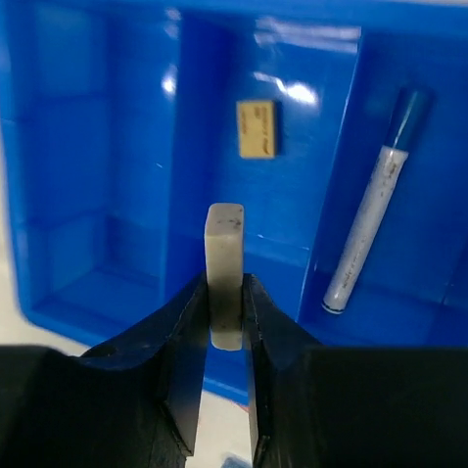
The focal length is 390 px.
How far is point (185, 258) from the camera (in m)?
0.247
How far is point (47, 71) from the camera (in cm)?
20.7
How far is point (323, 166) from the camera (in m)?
0.230
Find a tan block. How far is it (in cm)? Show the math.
Location: (258, 128)
Endpoints: (258, 100), (258, 158)
Size in pixels = 158 − 100 = 58 px
Real size ≈ 3.2 cm
Distance from the camera = focal length × real size / size in pixels = 390 × 3.2 / 58 = 21.5 cm
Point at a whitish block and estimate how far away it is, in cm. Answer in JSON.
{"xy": [224, 246], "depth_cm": 12.3}
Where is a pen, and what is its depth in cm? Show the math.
Location: (371, 201)
Endpoints: (334, 314), (417, 91)
Size in pixels = √((417 − 334)² + (314 − 91)²) = 238 px
Real size ≈ 13.7 cm
Distance from the camera = focal length × real size / size in pixels = 390 × 13.7 / 238 = 22.4 cm
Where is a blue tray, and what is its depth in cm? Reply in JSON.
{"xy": [67, 117], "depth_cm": 22.9}
